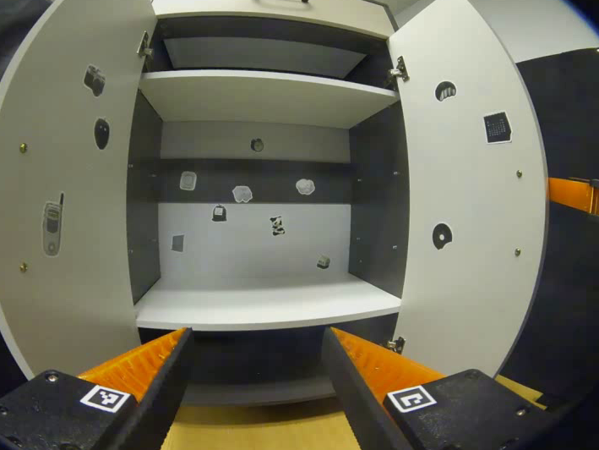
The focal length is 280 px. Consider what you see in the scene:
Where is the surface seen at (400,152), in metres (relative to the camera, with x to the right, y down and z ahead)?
(0.189, -0.146, 0.456)

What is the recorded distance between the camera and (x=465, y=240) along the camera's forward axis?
1.013ft

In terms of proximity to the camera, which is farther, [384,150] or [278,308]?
[384,150]

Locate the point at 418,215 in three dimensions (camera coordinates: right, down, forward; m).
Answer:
(0.194, -0.016, 0.409)

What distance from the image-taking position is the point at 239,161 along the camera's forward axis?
60.5 cm

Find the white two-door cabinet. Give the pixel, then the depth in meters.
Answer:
(263, 160), 0.616 meters

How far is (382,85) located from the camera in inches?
18.42

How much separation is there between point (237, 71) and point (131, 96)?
0.178 metres

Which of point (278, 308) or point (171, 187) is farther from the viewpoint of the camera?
point (171, 187)

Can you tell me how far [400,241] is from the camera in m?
0.469

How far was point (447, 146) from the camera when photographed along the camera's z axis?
332mm

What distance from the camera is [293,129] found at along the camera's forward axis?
62.4 cm

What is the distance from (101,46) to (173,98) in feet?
0.886

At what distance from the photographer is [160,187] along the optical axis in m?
0.571

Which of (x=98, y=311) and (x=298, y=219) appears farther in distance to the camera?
(x=298, y=219)

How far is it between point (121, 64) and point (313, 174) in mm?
497

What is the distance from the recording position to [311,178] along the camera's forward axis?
64.5cm

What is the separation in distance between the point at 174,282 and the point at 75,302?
0.395 meters
